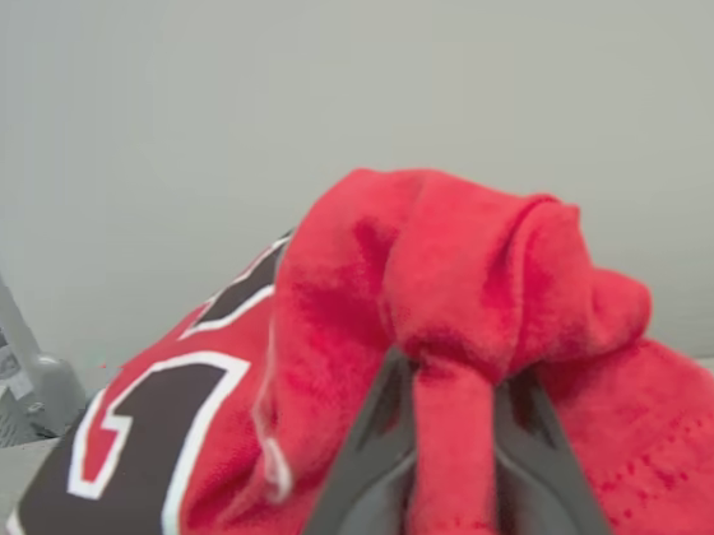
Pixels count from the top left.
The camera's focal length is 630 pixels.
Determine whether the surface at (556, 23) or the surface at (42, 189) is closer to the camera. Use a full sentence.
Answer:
Between the surface at (556, 23) and the surface at (42, 189), the one closer to the camera is the surface at (556, 23).
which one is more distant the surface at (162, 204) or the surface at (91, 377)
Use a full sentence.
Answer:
Of the two, the surface at (162, 204) and the surface at (91, 377), the farther is the surface at (91, 377).
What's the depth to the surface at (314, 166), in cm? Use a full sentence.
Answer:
The camera's distance to the surface at (314, 166) comes out to 55 centimeters.
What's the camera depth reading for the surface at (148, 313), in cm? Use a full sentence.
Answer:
In camera coordinates, the surface at (148, 313) has a depth of 65 centimeters.
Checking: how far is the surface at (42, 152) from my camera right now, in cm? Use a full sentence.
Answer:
The range from the camera to the surface at (42, 152) is 55 centimeters.
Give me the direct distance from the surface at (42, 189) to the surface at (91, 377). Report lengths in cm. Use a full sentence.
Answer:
The segment joining the surface at (42, 189) and the surface at (91, 377) has a length of 22 centimeters.
